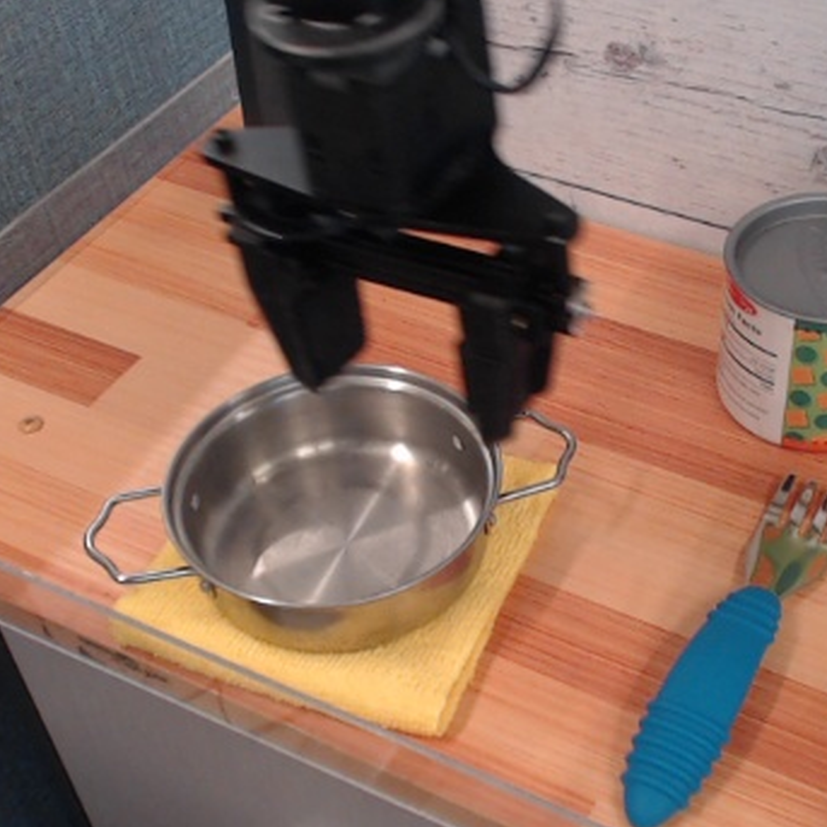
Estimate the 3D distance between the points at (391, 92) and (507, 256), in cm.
4.6
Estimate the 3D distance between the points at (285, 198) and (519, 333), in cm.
7.2
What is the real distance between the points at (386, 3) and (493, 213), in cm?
5.2
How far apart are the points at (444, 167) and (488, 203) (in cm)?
1.7
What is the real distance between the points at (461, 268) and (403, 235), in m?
0.021
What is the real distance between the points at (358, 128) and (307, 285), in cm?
7.0
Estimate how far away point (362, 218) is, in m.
0.336
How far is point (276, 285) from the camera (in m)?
0.366
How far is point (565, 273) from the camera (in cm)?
33.6
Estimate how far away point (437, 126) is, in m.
0.334
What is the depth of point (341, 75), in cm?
31.3
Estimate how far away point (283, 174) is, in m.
0.349
